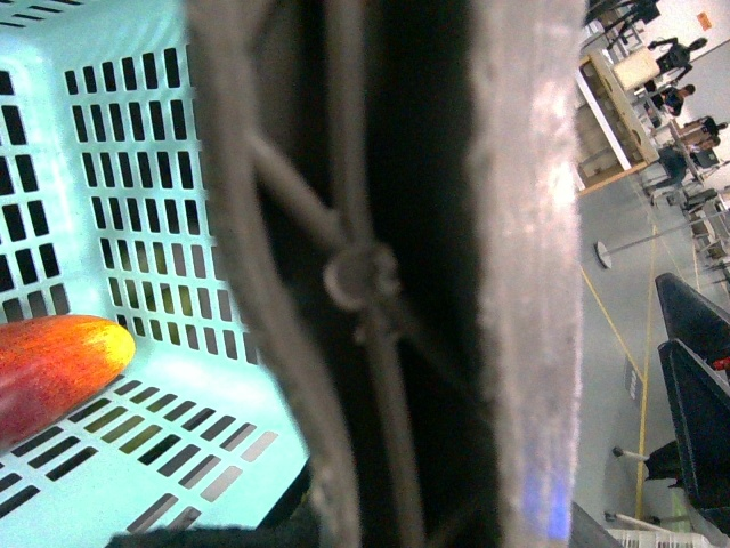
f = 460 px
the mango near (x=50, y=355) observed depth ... 0.25m.
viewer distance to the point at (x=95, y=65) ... 0.27m.
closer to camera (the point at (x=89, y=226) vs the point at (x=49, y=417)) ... The point at (x=49, y=417).
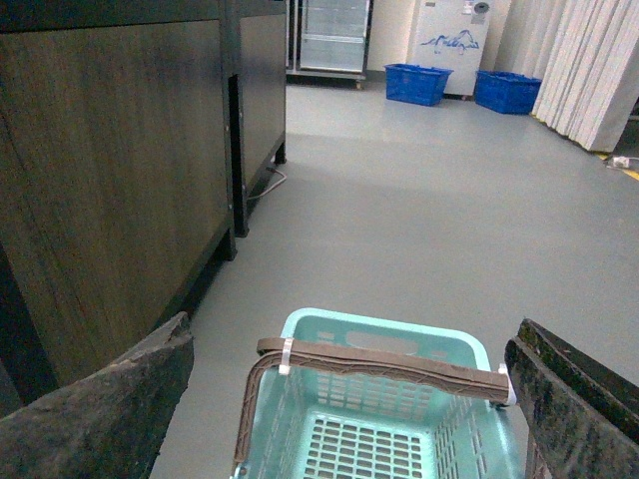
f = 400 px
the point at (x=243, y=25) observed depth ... 1.03m.
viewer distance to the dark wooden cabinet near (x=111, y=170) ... 0.51m.
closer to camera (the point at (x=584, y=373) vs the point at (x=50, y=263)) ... The point at (x=584, y=373).
